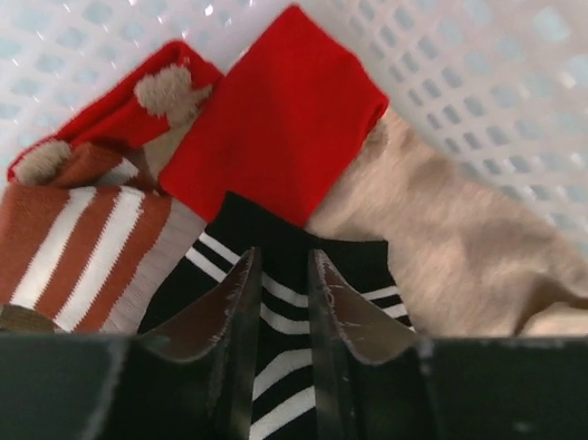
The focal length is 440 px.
Q: Is point (88, 47) farther from the camera than point (268, 244)?
[1] No
[2] Yes
A: 1
Q: Is point (104, 236) farther from the camera than point (42, 10)?
[1] Yes
[2] No
A: 1
Q: Now find how far point (88, 47) is from point (402, 79).
[1] 2.0 inches
[2] 3.9 inches
A: 2
Q: What's the distance to point (406, 111) from the camera position?
[1] 9.1 inches
[2] 6.2 inches
A: 2
Q: Checking: how far is point (294, 143) from my camera right now?
[1] 5.9 inches
[2] 10.0 inches
A: 1
